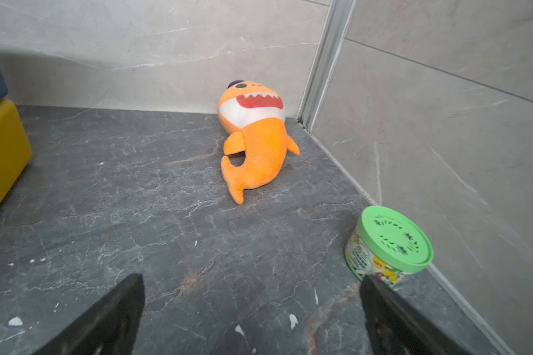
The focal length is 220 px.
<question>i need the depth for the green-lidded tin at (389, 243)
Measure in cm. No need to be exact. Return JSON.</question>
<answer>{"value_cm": 22}</answer>
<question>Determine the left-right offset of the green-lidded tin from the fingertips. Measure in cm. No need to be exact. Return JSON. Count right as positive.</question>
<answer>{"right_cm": 13}</answer>
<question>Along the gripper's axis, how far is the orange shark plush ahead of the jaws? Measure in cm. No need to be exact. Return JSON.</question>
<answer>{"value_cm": 24}</answer>
